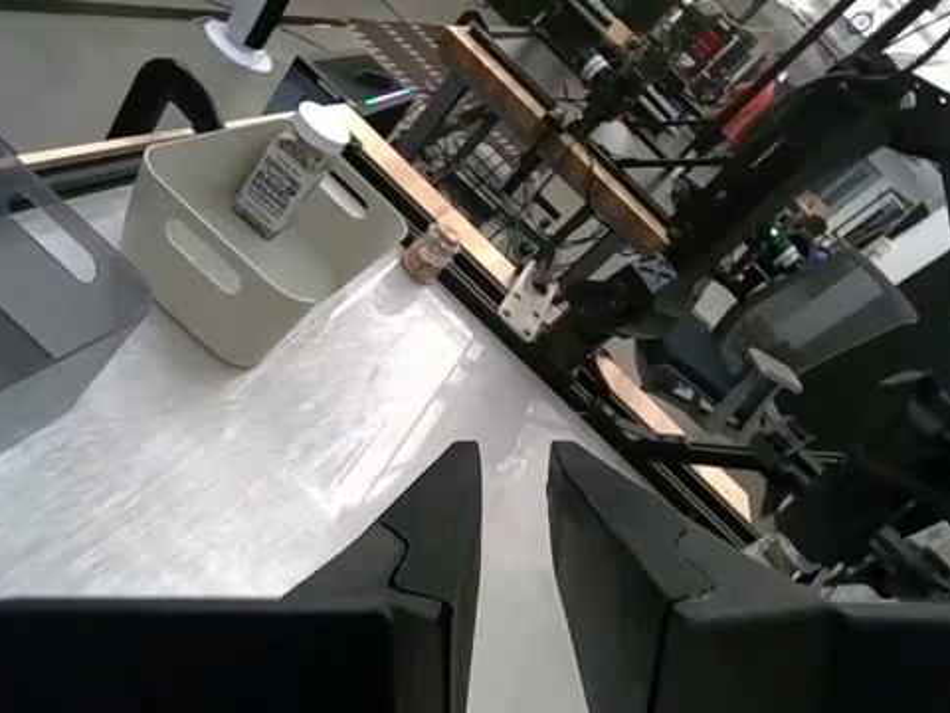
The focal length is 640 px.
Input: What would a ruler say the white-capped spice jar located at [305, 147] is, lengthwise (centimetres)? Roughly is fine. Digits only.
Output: 11
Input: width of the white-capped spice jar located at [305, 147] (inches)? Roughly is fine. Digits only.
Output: 2
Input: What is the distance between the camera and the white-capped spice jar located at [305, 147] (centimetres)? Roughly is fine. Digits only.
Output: 49
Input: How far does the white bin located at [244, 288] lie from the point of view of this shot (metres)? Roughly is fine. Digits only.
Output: 0.39
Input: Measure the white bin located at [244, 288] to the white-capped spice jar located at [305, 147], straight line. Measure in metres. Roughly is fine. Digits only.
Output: 0.16
